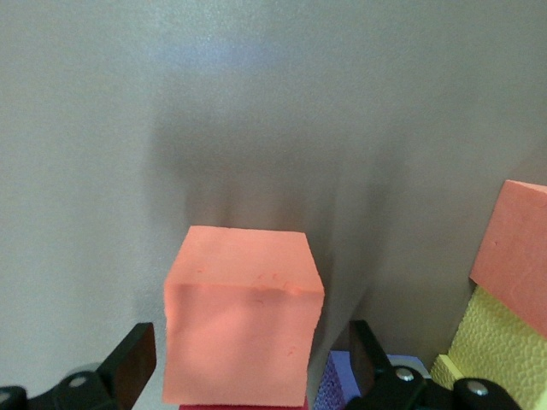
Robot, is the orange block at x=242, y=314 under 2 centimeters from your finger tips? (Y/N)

N

